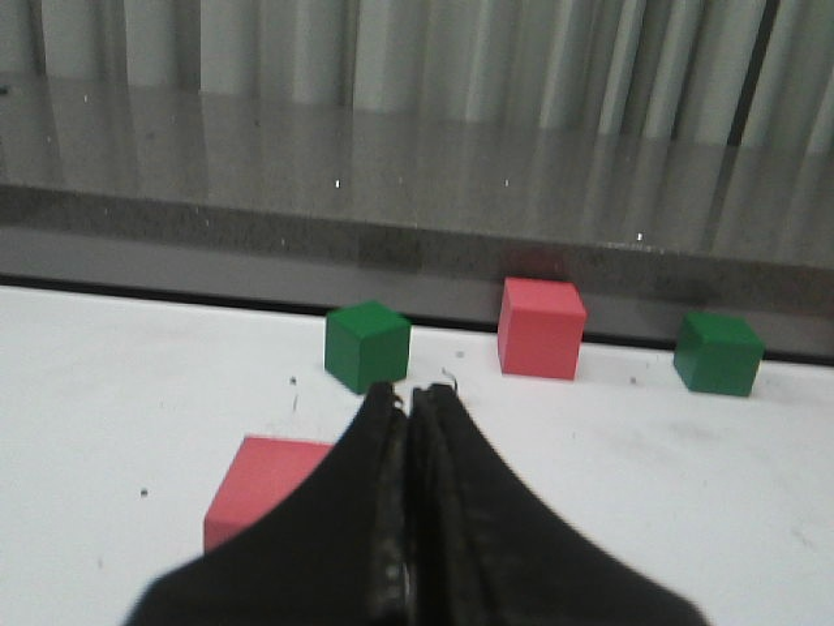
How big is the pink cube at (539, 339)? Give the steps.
True size ≈ 8.5 cm
Opposite edges: (536, 376), (546, 280)
Size in pixels = √((546 - 536)² + (376 - 280)²) = 97 px
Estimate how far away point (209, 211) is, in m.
0.566
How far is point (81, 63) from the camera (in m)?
1.169
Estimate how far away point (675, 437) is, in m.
0.465
